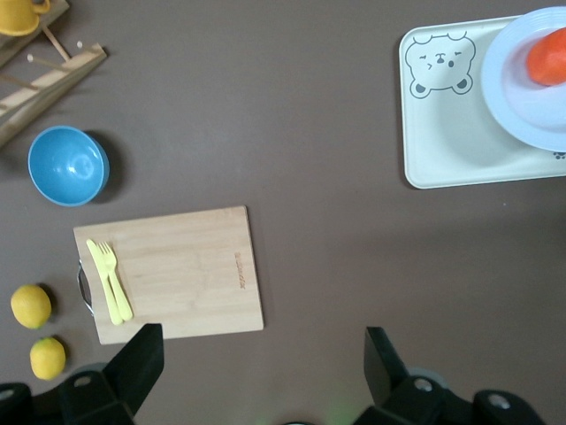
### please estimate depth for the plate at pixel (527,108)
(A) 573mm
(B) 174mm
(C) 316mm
A

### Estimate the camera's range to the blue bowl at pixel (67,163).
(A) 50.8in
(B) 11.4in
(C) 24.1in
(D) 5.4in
C

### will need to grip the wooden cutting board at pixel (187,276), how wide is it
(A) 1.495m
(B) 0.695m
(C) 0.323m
C

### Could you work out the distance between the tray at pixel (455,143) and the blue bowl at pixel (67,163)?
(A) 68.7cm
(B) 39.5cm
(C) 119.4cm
A

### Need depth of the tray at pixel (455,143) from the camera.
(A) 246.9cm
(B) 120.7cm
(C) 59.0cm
C

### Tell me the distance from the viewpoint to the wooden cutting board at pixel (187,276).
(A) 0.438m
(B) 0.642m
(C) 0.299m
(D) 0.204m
B

